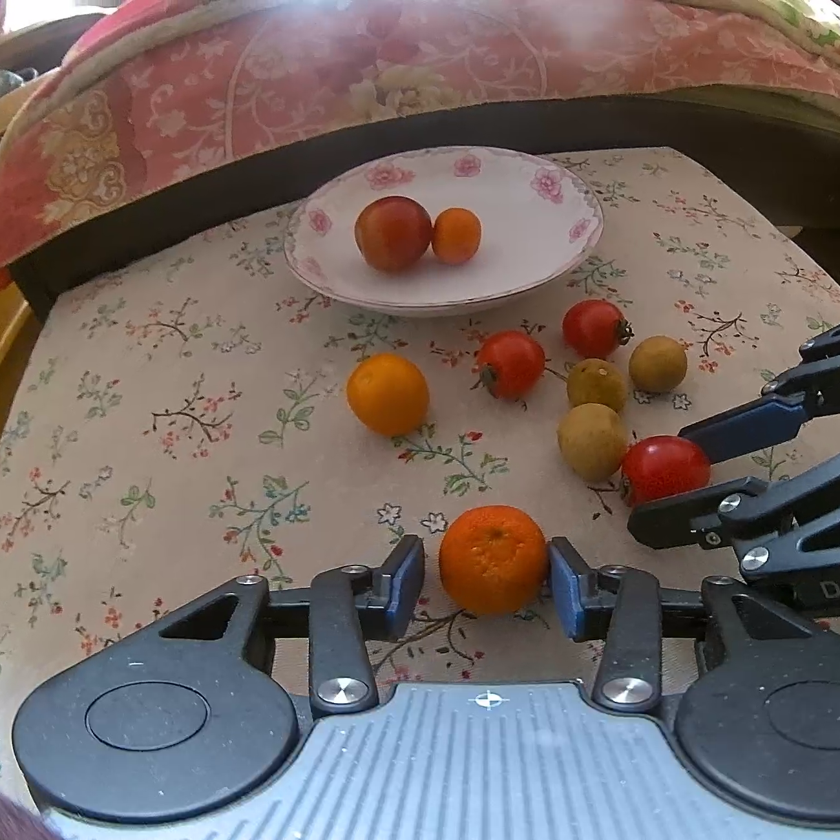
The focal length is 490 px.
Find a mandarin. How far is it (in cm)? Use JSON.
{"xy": [493, 559], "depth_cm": 13.5}
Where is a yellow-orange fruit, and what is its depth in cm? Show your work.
Position in the image: (388, 393)
Opposite edges: (379, 354), (396, 437)
Apparent span = sqrt((396 - 379)**2 + (437 - 354)**2) = 85 px
True span ~ 3.4 cm
Depth = focal length * true span / apparent span = 490 * 3.4 / 85 = 19.6 cm
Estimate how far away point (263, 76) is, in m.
0.248
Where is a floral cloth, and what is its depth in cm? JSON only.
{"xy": [167, 420], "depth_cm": 20.6}
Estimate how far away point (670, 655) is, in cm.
14.5
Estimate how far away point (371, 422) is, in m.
0.187
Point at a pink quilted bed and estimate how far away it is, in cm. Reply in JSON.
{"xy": [296, 84], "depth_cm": 26.1}
